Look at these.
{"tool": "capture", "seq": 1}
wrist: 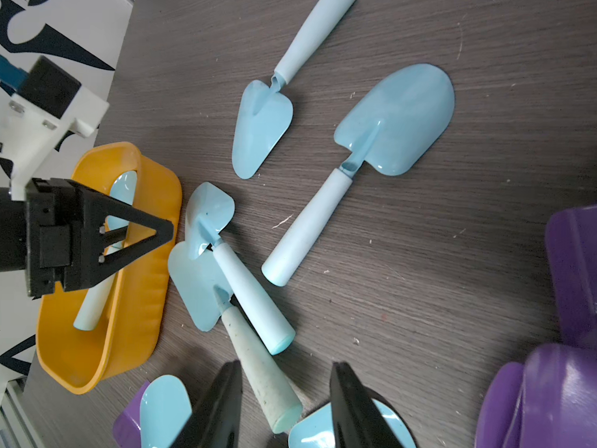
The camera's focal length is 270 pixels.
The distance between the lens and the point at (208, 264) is 26.2 cm.
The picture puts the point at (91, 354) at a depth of 31.1 cm.
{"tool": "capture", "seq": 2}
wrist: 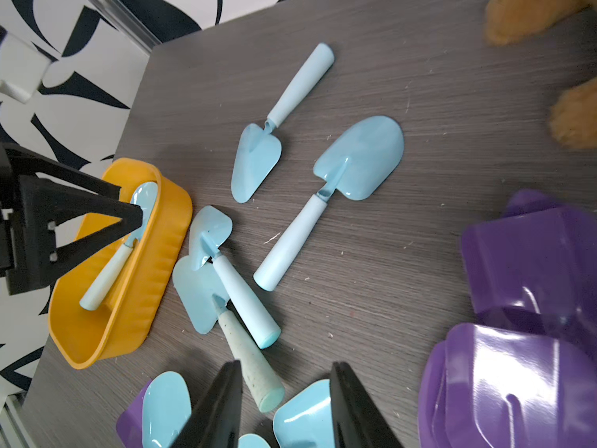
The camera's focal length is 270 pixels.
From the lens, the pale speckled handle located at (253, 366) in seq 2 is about 23.3 cm away.
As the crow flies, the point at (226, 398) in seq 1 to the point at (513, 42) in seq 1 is 25.9 cm.
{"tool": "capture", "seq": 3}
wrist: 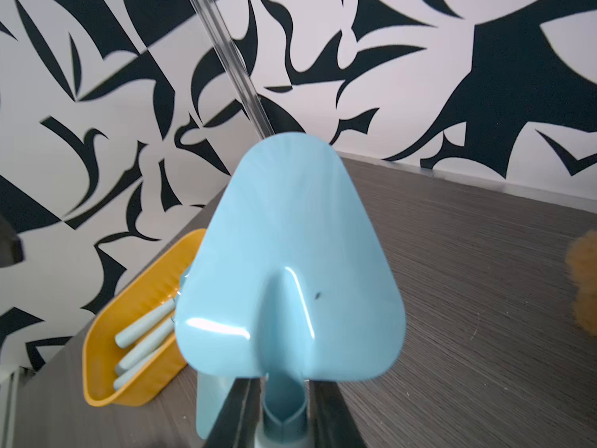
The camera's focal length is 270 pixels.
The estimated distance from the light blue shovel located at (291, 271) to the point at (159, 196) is 62.2 cm.
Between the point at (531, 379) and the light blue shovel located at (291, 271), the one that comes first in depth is the light blue shovel located at (291, 271).
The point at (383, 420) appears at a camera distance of 25.3 cm.
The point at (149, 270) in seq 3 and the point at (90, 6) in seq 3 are 42.4 cm apart.
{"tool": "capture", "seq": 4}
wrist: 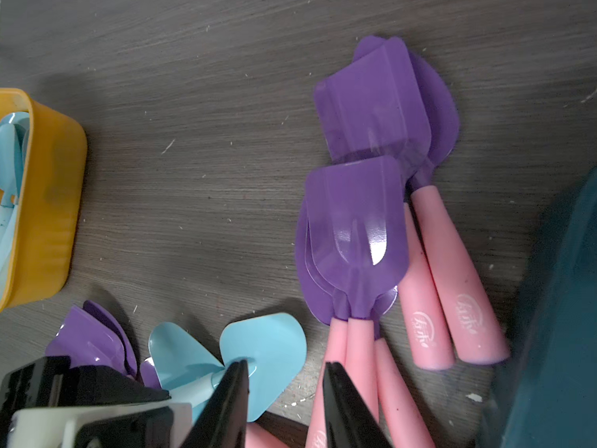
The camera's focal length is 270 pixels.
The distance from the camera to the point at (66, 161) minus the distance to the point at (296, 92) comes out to 7.1 cm.
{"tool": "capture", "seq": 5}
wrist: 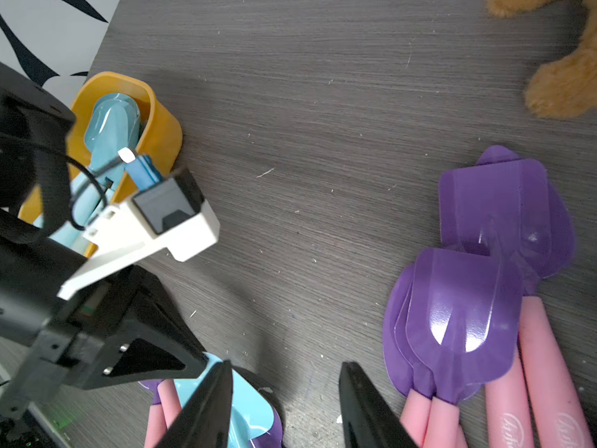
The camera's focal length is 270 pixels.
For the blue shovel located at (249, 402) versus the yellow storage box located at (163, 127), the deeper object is the yellow storage box.
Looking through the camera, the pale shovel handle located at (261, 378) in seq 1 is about 19.7 cm away.
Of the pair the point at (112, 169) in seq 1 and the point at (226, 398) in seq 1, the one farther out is the point at (112, 169) in seq 1.
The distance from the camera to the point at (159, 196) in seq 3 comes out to 60.6 cm.
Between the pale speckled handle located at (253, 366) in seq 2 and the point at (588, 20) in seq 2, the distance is 37.5 cm.
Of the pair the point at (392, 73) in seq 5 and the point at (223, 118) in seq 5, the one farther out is the point at (223, 118) in seq 5.
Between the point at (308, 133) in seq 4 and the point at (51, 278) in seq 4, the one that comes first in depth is the point at (308, 133) in seq 4.
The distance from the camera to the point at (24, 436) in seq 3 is 40.2 cm.
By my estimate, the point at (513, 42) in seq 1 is 18.7 cm from the camera.
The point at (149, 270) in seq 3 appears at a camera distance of 43.4 cm.
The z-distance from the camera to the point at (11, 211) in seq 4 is 33.1 cm.
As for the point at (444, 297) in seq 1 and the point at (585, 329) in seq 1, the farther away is the point at (444, 297) in seq 1.
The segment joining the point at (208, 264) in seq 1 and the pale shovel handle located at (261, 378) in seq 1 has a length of 11.4 cm.
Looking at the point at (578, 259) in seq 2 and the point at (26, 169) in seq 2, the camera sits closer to the point at (578, 259) in seq 2.
